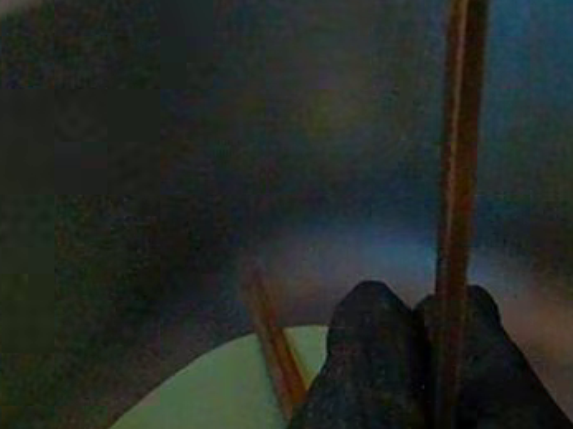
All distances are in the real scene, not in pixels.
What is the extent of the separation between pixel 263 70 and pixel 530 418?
21.5 centimetres

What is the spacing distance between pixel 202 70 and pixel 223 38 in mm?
14

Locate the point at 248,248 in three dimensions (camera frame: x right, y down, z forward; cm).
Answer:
(-1.6, 1.5, 28.8)

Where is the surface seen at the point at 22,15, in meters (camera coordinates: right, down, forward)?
(-0.073, -0.055, 0.201)

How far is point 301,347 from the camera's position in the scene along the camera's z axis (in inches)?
10.91

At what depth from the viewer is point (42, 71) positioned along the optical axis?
0.675 feet

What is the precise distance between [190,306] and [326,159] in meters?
0.083

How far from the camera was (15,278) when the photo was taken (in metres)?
0.208

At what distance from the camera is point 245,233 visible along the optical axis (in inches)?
11.19

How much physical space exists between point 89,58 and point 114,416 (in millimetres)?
125

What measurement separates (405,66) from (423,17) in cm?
2.0

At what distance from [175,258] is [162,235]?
13 mm

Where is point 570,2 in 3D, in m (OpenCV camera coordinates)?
(0.105, -0.079, 0.240)

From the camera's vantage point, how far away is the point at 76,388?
23.8 cm

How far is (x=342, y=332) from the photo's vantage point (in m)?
0.079

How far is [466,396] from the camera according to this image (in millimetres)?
67

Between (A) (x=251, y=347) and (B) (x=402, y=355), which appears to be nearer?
(B) (x=402, y=355)

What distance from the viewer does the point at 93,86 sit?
0.720ft

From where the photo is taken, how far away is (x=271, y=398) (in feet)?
0.852
